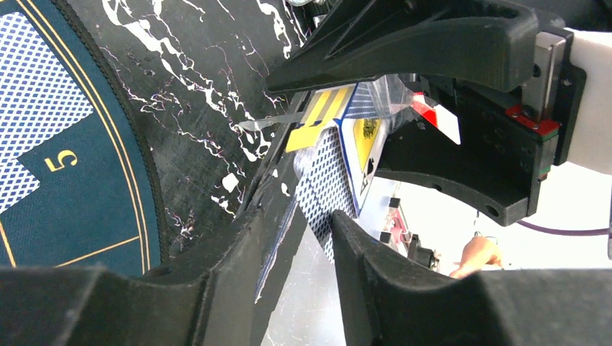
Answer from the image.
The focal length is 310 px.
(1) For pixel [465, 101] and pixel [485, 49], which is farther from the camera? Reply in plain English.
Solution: Checking pixel [465, 101] against pixel [485, 49], the farther from the camera turns out to be pixel [465, 101].
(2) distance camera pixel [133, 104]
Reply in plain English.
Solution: In camera coordinates, pixel [133, 104] has a depth of 23.4 cm.
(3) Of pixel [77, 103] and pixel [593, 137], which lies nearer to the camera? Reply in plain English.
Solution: In the depth comparison of pixel [77, 103] and pixel [593, 137], the closer one is pixel [593, 137].
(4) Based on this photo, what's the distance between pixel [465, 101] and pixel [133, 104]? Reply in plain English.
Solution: Going straight from pixel [465, 101] to pixel [133, 104] covers 22.4 cm.
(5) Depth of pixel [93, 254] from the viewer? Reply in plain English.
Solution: The distance between the lens and pixel [93, 254] is 21.6 cm.
